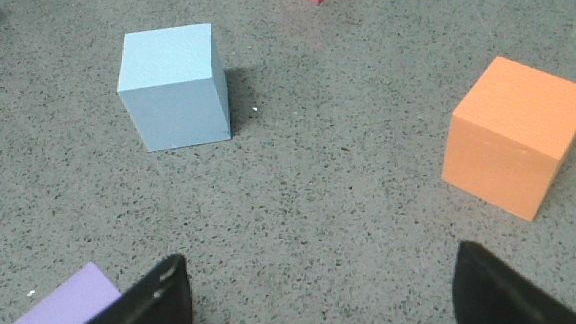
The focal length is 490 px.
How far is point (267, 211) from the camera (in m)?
0.316
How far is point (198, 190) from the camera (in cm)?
33.2
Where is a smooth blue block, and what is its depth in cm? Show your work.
Pixel: (172, 84)
Edges: (164, 29), (180, 146)
Size in pixels = sqrt((180 - 164)^2 + (146 - 29)^2) = 118 px
Actual size: about 8.3 cm
Depth = focal length * actual size / size in pixels = 490 * 8.3 / 118 = 34.5 cm
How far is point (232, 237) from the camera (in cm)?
30.6
